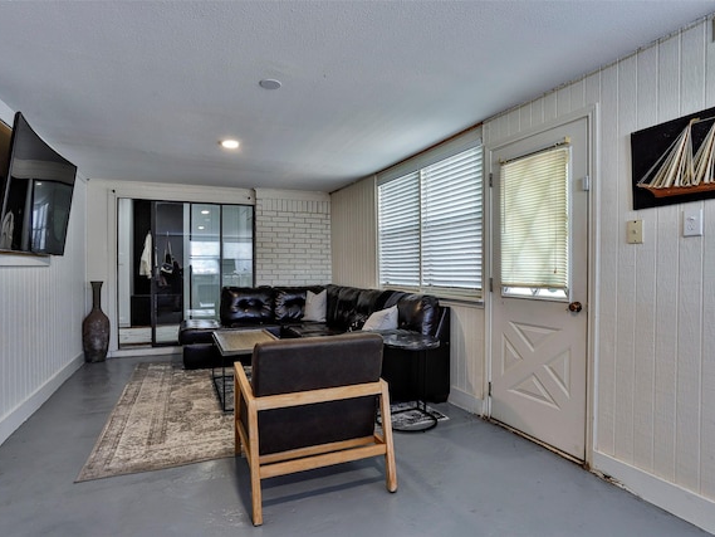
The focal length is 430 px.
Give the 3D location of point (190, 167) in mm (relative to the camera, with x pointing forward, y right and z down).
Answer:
(4897, -1910, -1151)

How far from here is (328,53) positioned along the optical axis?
7.34 ft

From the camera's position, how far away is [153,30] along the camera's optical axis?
202 cm

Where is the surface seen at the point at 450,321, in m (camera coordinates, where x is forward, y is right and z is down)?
(3.72, 0.81, 0.46)

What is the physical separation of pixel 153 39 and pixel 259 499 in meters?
2.27

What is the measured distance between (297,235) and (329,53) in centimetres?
439

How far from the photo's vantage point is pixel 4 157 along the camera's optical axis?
2.87 m

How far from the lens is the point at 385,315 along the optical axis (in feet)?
12.5

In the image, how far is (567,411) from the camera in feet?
8.67

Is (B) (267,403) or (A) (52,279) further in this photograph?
(A) (52,279)

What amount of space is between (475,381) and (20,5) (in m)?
3.52

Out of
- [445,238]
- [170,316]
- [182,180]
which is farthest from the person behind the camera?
[170,316]

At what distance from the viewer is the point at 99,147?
4031 millimetres

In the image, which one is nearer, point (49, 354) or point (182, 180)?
point (49, 354)

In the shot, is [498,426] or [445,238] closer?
[498,426]

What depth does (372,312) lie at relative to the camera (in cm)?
439

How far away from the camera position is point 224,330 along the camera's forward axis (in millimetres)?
4747

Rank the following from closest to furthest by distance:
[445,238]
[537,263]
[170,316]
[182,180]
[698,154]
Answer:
1. [698,154]
2. [537,263]
3. [445,238]
4. [182,180]
5. [170,316]

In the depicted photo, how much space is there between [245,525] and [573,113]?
2.88 meters

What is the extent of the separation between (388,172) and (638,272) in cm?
309

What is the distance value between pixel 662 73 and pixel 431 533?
247cm

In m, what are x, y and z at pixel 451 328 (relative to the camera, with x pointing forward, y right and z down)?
(3.72, 0.83, 0.53)

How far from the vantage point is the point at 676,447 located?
2.05 m
